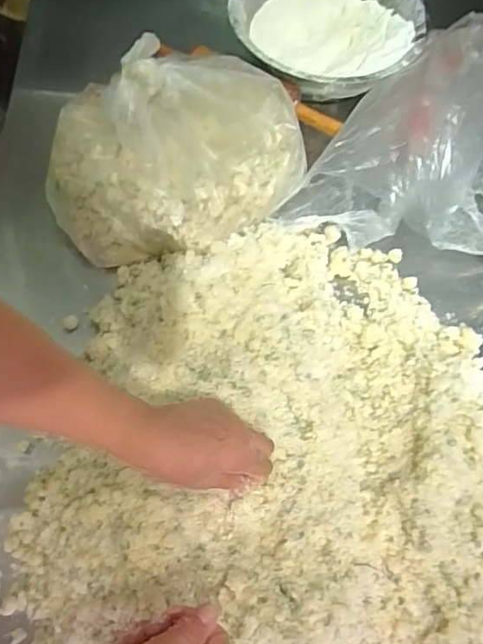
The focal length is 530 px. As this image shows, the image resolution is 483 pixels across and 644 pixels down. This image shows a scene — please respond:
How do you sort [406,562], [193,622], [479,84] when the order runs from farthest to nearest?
[479,84], [406,562], [193,622]

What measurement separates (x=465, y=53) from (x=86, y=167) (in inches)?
21.88

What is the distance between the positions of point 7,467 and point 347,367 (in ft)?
1.319

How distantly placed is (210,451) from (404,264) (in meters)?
0.426

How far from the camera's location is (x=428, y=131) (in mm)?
703

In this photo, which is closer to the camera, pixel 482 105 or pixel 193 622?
pixel 193 622

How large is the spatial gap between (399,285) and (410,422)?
0.200 m

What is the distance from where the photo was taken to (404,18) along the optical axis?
880 mm

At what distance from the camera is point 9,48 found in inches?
65.65

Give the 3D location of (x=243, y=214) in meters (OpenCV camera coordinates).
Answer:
(0.000, -0.126, 0.677)

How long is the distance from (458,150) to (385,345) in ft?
0.832

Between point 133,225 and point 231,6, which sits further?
point 231,6

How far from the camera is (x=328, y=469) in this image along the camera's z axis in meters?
0.518

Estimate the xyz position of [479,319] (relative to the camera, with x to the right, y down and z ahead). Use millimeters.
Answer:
(298, 3, 698)

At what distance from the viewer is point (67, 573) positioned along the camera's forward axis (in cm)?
46.5

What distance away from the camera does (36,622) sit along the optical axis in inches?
18.14

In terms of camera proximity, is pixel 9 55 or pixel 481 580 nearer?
pixel 481 580

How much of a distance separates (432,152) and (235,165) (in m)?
0.241

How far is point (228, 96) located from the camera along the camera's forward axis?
2.198 ft

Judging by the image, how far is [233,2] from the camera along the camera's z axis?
84.8cm

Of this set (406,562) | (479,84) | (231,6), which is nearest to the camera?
(406,562)

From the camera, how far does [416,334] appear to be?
65.3cm

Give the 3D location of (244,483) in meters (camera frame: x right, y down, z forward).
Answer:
(0.003, 0.153, 0.480)
